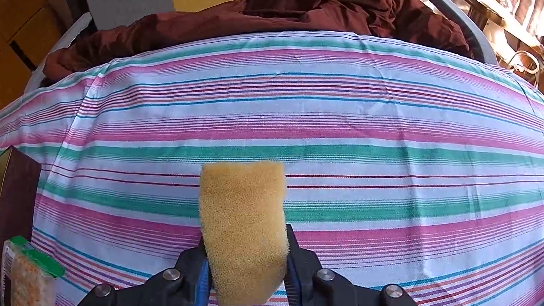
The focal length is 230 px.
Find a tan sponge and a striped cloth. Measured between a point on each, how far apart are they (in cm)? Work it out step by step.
Tan sponge: pixel (243, 222), depth ≈ 9.2 cm
Striped cloth: pixel (417, 156), depth ≈ 14.8 cm
Offset in the image plane ≈ 14.1 cm
Depth offset = 14.8 - 9.2 = 5.6 cm
Straight-line distance = sqrt(offset in the image plane^2 + depth offset^2) = sqrt(14.1^2 + 5.6^2) = 15.2 cm
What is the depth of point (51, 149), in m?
0.22
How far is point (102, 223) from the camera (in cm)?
16.2
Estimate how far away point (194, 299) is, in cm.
6.9
